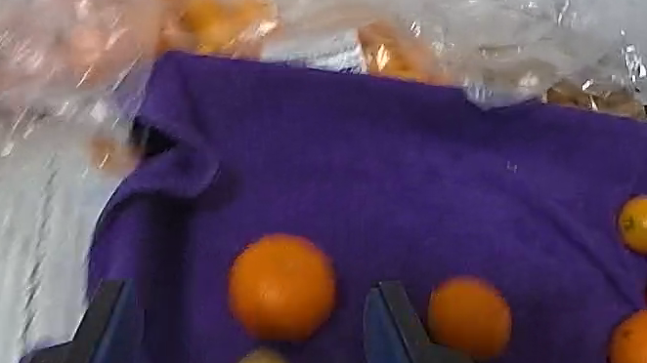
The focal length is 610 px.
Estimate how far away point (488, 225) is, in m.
0.290
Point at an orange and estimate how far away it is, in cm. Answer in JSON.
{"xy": [279, 283], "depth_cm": 21.2}
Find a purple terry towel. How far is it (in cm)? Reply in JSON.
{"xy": [414, 186], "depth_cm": 30.3}
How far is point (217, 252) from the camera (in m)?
0.251
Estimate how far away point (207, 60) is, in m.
0.301
